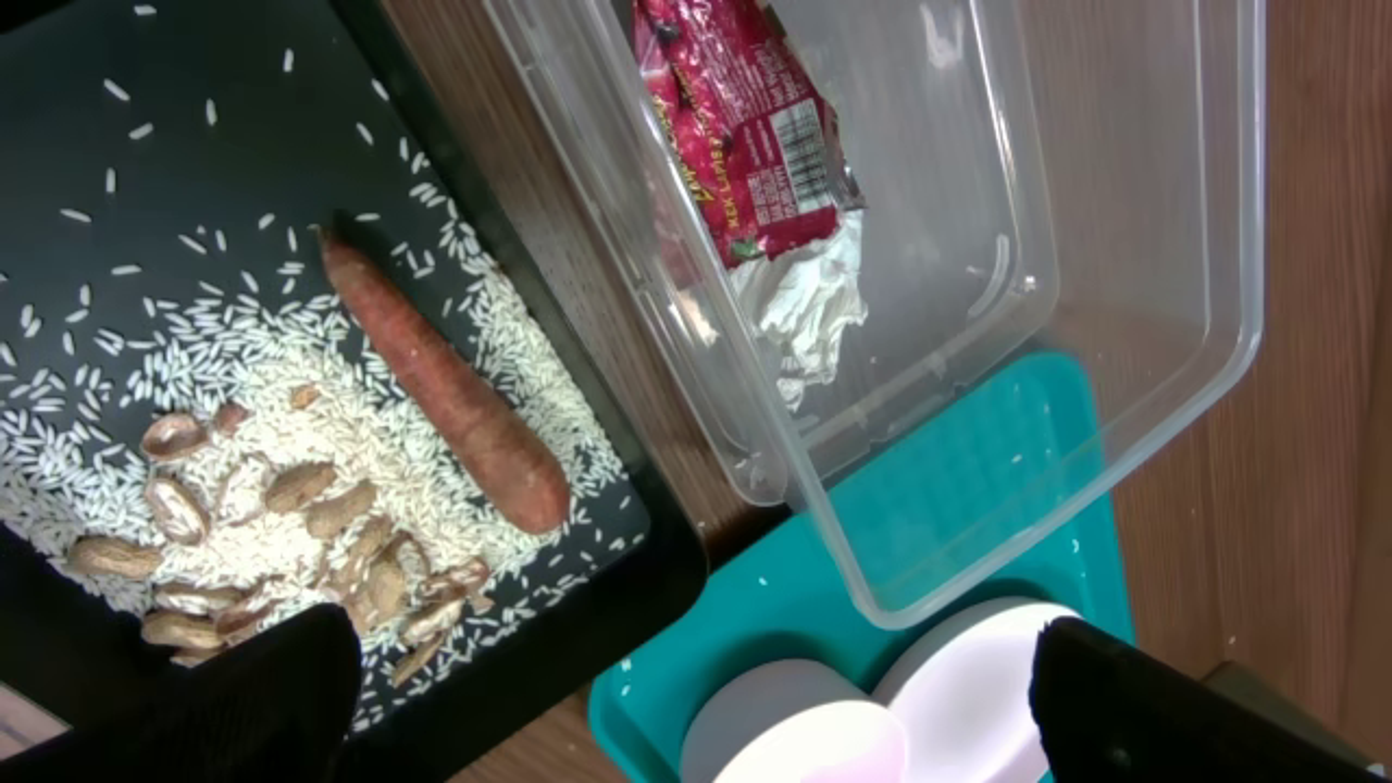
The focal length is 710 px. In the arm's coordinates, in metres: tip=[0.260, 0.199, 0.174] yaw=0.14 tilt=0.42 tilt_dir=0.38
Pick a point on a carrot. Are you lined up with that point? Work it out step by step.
Carrot: at (501, 449)
Going straight down, the gripper lands at: (495, 321)
Gap right in the image ≈ -0.004 m
Gap up in the image ≈ -0.039 m
Image right, in the arm's axes = (cos(yaw), sin(yaw)) = (cos(0.14), sin(0.14)) = (0.990, 0.140)
Image up, in the arm's axes = (-sin(yaw), cos(yaw)) = (-0.140, 0.990)
Move = gap right × image right + gap up × image up = -0.004 × (0.990, 0.140) + (-0.039) × (-0.140, 0.990) = (0.002, -0.039) m
New position = tip + move = (0.260, 0.199) + (0.002, -0.039) = (0.262, 0.160) m
Distance to move = √(0.002² + (-0.039)²) = 0.039 m
Lined up (within 0.02 m)? 0.039 ≥ 0.02, so no
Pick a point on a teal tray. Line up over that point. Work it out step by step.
Teal tray: at (775, 612)
Going straight down, the gripper lands at: (495, 321)
Gap right in the image ≈ 0.123 m
Gap up in the image ≈ -0.162 m
Image right, in the arm's axes = (cos(yaw), sin(yaw)) = (cos(0.14), sin(0.14)) = (0.990, 0.140)
Image up, in the arm's axes = (-sin(yaw), cos(yaw)) = (-0.140, 0.990)
Move = gap right × image right + gap up × image up = 0.123 × (0.990, 0.140) + (-0.162) × (-0.140, 0.990) = (0.144, -0.143) m
New position = tip + move = (0.260, 0.199) + (0.144, -0.143) = (0.404, 0.056) m
Distance to move = √(0.144² + (-0.143)²) = 0.203 m
Lined up already (within 0.02 m)? 0.203 ≥ 0.02, so no
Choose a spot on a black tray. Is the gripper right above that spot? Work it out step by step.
Black tray: at (79, 664)
Going straight down, the gripper lands at: (495, 321)
Gap right in the image ≈ -0.142 m
Gap up in the image ≈ -0.098 m
Image right, in the arm's axes = (cos(yaw), sin(yaw)) = (cos(0.14), sin(0.14)) = (0.990, 0.140)
Image up, in the arm's axes = (-sin(yaw), cos(yaw)) = (-0.140, 0.990)
Move = gap right × image right + gap up × image up = -0.142 × (0.990, 0.140) + (-0.098) × (-0.140, 0.990) = (-0.127, -0.117) m
New position = tip + move = (0.260, 0.199) + (-0.127, -0.117) = (0.133, 0.082) m
Distance to move = √((-0.127)² + (-0.117)²) = 0.173 m
Lined up (within 0.02 m)? 0.173 ≥ 0.02, so no
